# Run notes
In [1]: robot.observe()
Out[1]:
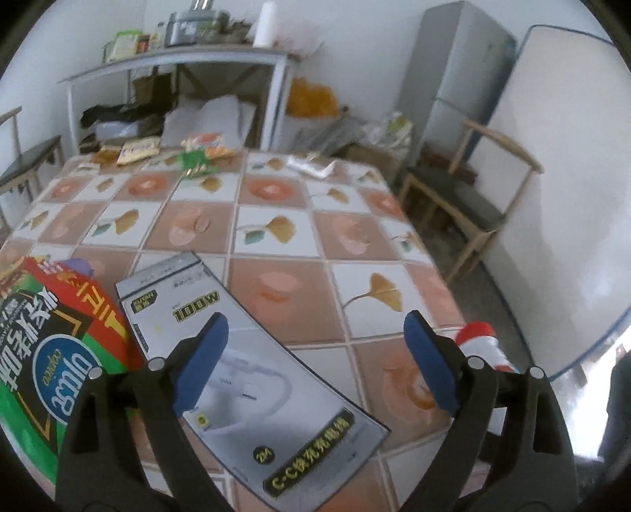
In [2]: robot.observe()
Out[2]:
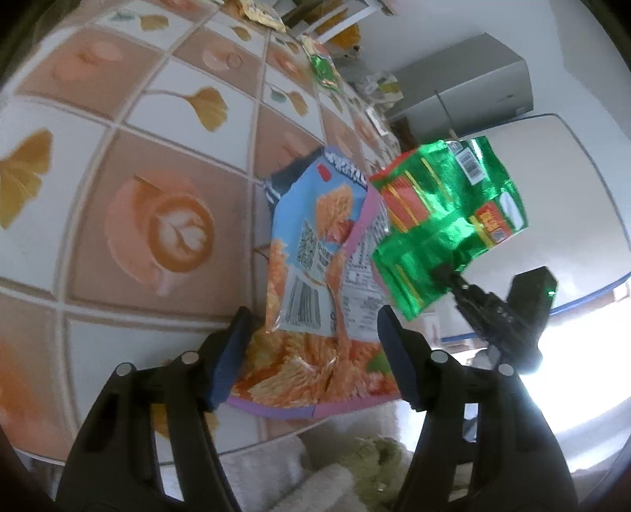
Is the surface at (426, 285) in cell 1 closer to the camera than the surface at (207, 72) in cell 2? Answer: No
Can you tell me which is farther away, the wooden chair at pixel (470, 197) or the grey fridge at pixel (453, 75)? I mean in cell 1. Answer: The grey fridge
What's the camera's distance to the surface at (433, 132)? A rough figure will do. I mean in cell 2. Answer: 171 cm
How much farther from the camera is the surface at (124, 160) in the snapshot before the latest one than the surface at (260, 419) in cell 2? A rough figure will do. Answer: 21 cm
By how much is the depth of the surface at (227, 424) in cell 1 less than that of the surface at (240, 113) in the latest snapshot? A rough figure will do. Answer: 10 cm
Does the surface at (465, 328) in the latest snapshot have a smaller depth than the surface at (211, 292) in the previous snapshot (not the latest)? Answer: No
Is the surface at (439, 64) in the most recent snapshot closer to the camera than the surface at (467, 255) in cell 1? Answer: No
